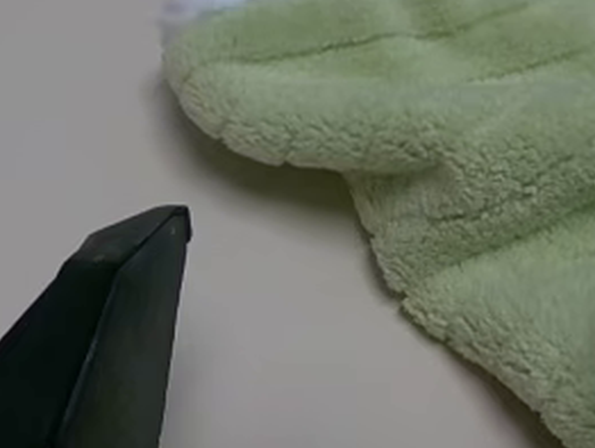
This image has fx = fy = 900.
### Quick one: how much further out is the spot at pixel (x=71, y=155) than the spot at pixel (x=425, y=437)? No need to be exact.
The gap is 4 cm.

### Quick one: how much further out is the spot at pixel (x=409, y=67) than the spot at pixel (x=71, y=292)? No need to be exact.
The gap is 9 cm.

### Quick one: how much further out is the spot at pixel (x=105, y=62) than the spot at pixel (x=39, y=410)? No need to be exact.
The gap is 14 cm.

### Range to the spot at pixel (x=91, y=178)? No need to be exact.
Roughly 20 cm.

